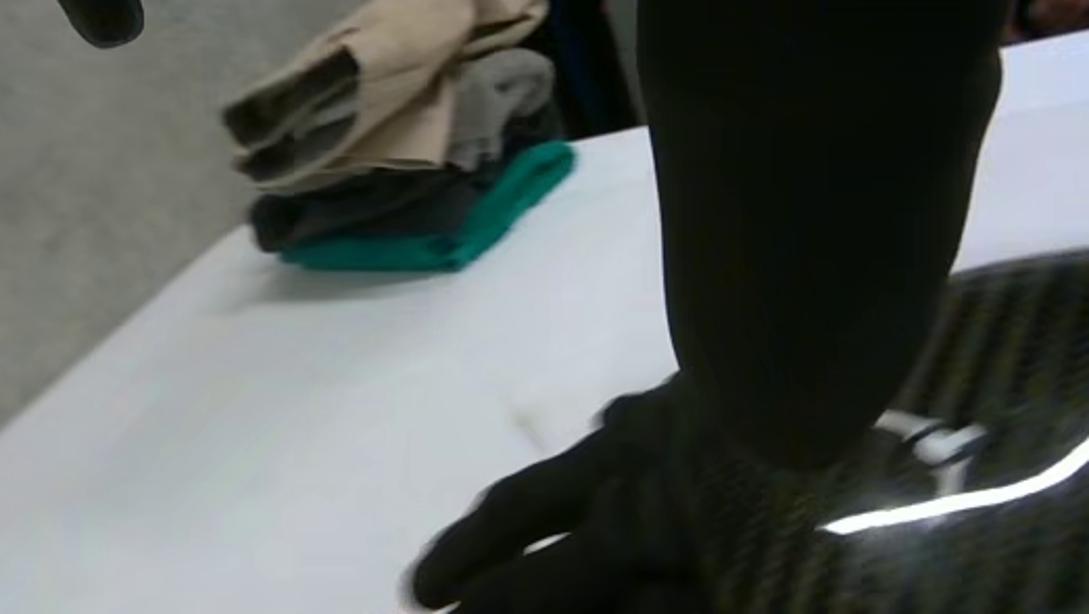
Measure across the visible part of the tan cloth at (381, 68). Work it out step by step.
Actual size ≈ 12.0 cm
Opposite edges: (346, 17), (444, 158)
Size in pixels = √((444 - 346)² + (158 - 17)²) = 172 px
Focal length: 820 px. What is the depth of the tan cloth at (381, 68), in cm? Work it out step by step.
Distance = focal length · actual size / size in pixels = 820 · 12.0 / 172 = 57.2 cm
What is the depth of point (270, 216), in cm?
69.6
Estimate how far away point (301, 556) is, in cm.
39.6
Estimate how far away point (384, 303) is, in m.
0.615
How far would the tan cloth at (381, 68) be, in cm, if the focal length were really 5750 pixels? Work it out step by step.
Distance = focal length · actual size / size in pixels = 5750 · 12.0 / 172 = 401.2 cm
